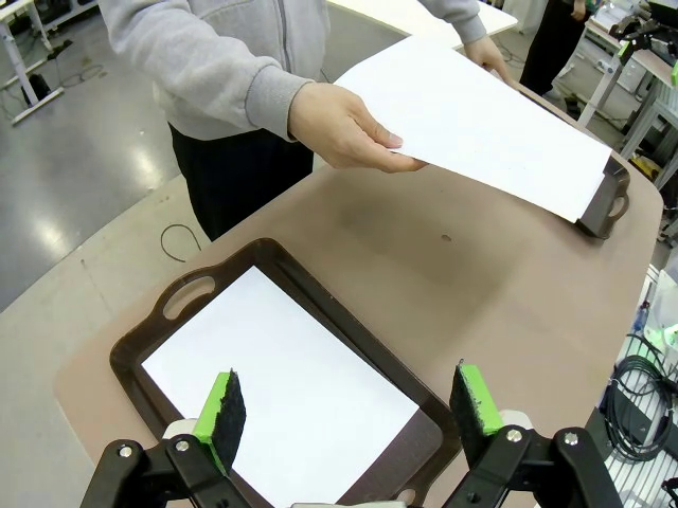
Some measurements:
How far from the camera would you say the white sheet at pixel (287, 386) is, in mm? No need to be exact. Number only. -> 454
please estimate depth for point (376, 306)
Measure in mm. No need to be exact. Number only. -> 524
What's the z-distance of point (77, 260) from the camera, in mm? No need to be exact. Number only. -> 1485
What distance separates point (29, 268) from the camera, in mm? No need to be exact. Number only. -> 1438
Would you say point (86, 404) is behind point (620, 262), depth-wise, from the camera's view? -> no
